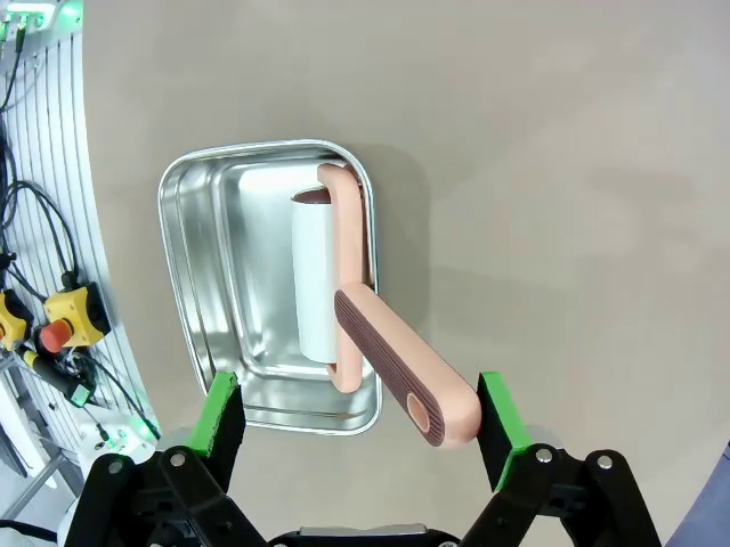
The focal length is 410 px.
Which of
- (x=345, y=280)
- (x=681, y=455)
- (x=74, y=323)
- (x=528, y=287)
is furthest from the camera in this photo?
(x=74, y=323)

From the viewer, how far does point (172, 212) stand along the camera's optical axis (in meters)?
0.23

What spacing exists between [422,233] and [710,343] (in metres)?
0.26

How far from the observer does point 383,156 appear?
0.815 ft

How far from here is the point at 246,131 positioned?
0.837 ft

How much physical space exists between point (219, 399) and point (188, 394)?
0.27m

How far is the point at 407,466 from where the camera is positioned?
0.34m

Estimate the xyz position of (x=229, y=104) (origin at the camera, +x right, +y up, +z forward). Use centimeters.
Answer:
(-9.1, 11.8, 25.0)

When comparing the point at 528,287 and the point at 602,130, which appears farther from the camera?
the point at 528,287

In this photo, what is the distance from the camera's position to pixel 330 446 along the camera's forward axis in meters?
0.34

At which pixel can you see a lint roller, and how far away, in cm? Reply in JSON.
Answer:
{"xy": [316, 275], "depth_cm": 23.1}

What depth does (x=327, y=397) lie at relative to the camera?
289mm

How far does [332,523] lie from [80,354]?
472mm

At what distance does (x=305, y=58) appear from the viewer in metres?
0.23

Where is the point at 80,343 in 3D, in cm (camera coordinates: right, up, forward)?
(-40.3, -8.9, 48.2)

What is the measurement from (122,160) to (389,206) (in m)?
0.21

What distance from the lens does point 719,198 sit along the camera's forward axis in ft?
0.70

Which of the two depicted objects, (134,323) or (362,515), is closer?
(134,323)
